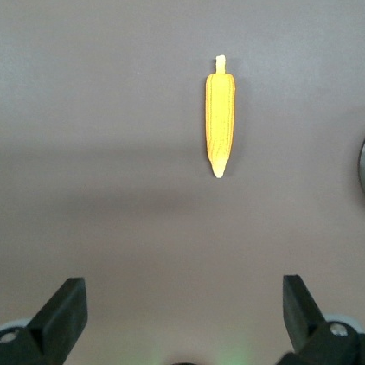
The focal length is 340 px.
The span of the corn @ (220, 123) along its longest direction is 21 cm.
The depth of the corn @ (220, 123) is 56 cm.
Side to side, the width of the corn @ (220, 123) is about 5 cm.
